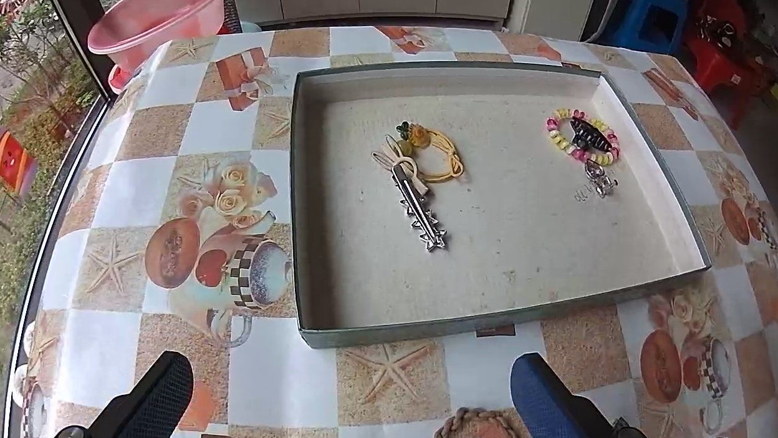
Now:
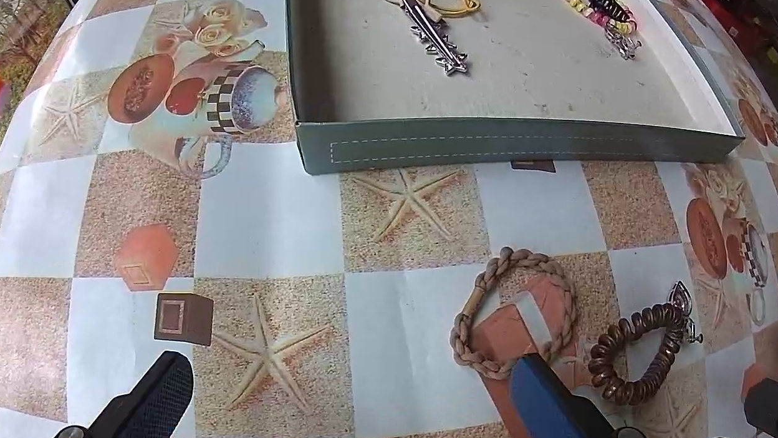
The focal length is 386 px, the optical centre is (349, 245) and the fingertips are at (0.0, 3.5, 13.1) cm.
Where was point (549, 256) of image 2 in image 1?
[498, 411]
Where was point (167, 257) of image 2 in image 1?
[207, 408]
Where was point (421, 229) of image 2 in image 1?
[397, 393]
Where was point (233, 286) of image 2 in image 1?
[257, 432]
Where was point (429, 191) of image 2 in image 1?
[406, 362]
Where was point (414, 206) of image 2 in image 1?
[393, 375]
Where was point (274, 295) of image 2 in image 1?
out of view
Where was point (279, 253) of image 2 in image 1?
[290, 410]
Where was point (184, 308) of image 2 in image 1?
out of view
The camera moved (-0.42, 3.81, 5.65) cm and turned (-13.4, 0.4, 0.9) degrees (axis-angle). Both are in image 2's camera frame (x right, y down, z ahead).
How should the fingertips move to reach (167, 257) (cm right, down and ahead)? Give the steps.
Match in image 1: (207, 408)
Lens distortion: too large to triangulate
Estimated depth ≈ 14.1 cm
Right of the camera ≈ -7.3 cm
Down from the camera ≈ 0.5 cm
From the fingertips = (right, down, depth) - fingertips = (-7.3, 0.5, 14.1) - (0.0, 3.5, 13.1) = (-7.3, -3.0, 1.0) cm
Between the fingers? no
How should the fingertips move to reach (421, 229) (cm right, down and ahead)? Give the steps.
Match in image 1: (397, 393)
Lens distortion: too large to triangulate
Estimated depth ≈ 14.2 cm
Right of the camera = (x - centre x) * depth / focal length = (421 - 349) * 14.2 / 386 = 2.6 cm
Down from the camera = (y - centre y) * depth / focal length = (229 - 245) * 14.2 / 386 = -0.6 cm
From the fingertips = (right, down, depth) - fingertips = (2.6, -0.6, 14.2) - (0.0, 3.5, 13.1) = (2.6, -4.1, 1.1) cm
Between the fingers? no
